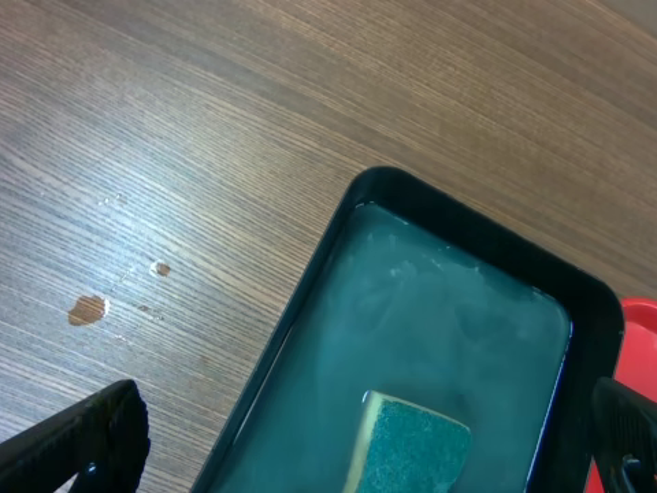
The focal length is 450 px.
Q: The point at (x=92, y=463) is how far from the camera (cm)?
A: ~8.3 cm
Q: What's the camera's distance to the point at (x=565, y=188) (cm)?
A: ~31.8 cm
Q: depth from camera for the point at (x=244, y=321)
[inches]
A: ~10.2 in
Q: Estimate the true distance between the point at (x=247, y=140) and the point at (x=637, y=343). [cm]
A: ~29.9 cm
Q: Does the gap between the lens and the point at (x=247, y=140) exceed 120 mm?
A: yes
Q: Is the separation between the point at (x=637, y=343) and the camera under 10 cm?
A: no
